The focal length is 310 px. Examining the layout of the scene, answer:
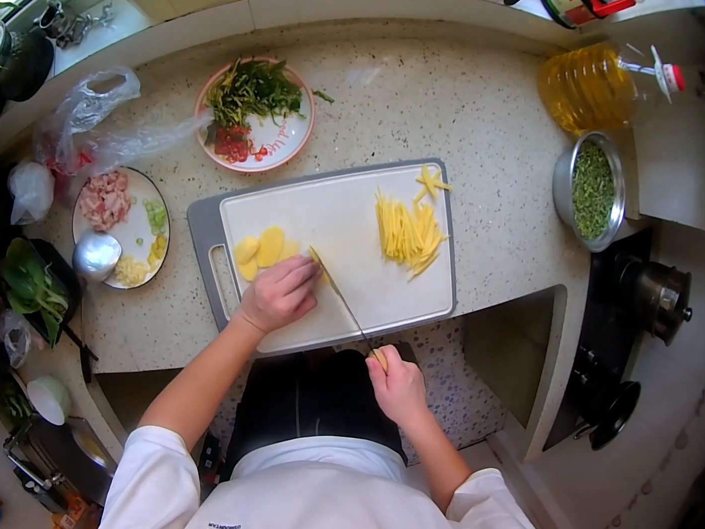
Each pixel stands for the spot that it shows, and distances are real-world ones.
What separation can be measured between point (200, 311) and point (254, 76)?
0.401m

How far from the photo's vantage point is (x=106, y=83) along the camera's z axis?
11.92 inches

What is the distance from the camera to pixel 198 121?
363mm

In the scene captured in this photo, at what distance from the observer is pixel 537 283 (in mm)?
609

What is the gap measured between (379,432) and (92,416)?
2.255ft

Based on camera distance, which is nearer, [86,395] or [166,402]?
[166,402]

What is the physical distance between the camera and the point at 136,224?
422 mm

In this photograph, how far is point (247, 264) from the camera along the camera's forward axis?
0.471 m

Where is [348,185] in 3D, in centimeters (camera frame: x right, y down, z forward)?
(-0.5, -12.4, 47.6)

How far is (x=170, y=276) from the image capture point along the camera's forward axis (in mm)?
466

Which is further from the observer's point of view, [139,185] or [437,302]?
[437,302]

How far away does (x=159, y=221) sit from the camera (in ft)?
1.380

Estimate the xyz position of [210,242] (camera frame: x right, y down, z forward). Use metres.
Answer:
(-0.222, -0.035, 0.451)

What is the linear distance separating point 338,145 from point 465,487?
557 millimetres

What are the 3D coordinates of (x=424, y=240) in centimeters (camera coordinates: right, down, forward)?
(12.1, -3.9, 51.2)

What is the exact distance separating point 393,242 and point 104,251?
537mm

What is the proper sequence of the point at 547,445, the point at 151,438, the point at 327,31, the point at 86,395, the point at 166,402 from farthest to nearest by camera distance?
the point at 547,445, the point at 86,395, the point at 327,31, the point at 166,402, the point at 151,438

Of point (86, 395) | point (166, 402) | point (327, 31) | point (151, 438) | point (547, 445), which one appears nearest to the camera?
point (151, 438)

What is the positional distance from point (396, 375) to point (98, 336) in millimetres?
579

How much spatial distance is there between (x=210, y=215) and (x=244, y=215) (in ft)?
0.180

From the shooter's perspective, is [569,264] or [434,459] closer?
[434,459]

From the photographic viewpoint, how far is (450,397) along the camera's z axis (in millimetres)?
1652

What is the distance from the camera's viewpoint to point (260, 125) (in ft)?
1.400
